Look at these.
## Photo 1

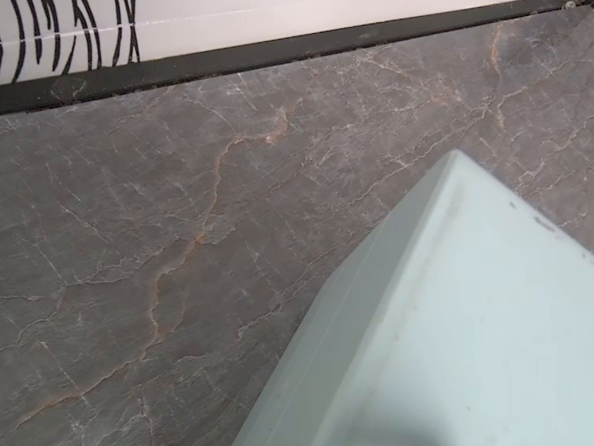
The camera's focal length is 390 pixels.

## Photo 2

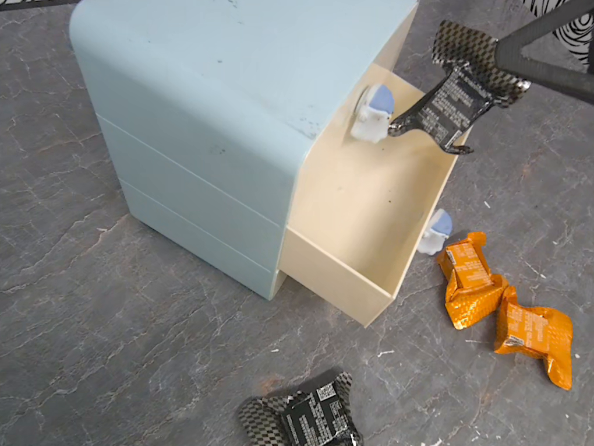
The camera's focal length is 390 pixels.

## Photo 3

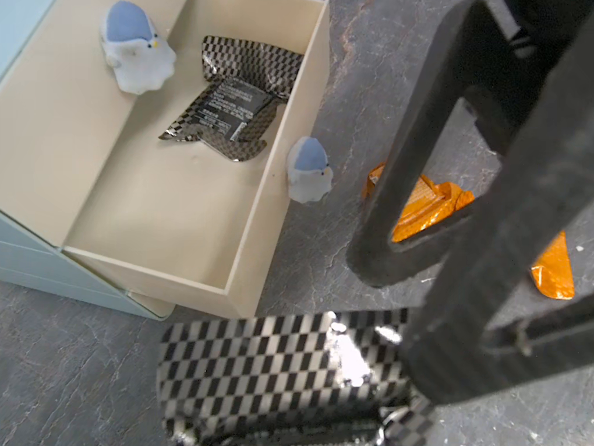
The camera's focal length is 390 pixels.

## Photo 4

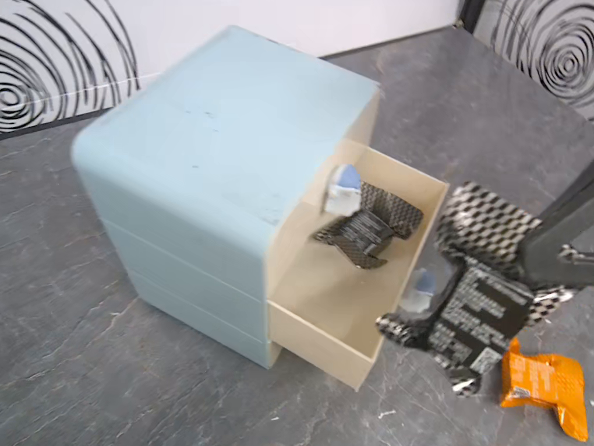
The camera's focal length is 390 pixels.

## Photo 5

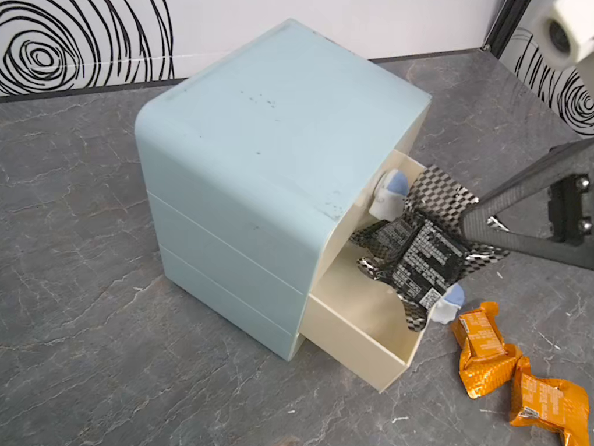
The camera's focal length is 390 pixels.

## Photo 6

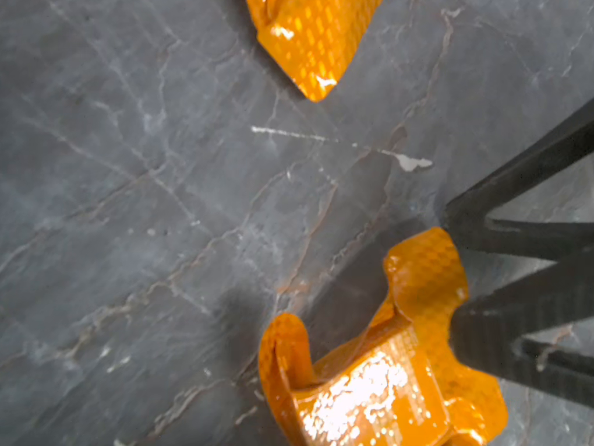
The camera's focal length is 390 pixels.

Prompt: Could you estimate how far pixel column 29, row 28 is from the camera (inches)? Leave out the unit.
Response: 4.1

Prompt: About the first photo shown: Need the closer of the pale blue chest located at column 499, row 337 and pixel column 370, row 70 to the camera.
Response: pale blue chest located at column 499, row 337

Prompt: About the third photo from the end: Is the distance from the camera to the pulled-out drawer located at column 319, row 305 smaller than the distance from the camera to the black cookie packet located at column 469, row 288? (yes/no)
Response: no

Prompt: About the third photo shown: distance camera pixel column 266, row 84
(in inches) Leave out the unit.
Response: 10.2

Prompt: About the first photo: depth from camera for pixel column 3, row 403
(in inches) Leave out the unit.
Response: 8.4

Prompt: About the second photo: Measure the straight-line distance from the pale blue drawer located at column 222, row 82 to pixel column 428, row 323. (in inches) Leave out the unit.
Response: 9.8

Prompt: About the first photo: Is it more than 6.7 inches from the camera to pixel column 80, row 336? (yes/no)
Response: yes

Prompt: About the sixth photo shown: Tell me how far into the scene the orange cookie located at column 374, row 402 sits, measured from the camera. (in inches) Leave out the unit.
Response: 3.8

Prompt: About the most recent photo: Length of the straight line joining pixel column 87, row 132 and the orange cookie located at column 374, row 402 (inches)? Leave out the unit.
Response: 3.8

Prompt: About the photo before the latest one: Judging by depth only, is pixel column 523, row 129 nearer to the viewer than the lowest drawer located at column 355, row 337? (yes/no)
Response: no

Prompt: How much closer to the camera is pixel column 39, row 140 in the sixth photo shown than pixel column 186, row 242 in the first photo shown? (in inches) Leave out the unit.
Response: 6.7

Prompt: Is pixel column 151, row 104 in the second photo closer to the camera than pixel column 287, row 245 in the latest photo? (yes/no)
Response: no

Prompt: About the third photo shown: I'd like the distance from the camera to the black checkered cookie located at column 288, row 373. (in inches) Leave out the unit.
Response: 3.4

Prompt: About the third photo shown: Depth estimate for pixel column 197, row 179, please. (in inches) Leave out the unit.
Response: 9.6

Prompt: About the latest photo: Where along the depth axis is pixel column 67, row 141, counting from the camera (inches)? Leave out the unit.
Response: 4.0

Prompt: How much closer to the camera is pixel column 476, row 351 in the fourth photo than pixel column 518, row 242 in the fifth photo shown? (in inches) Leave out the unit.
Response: 1.8

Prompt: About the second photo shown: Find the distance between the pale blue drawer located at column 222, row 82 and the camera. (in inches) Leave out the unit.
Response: 7.7

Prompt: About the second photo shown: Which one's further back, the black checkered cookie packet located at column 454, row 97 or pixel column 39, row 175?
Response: pixel column 39, row 175

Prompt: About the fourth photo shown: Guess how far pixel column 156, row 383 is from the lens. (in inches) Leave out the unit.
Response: 12.4

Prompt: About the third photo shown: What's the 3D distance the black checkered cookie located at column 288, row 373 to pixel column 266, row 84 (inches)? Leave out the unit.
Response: 8.1

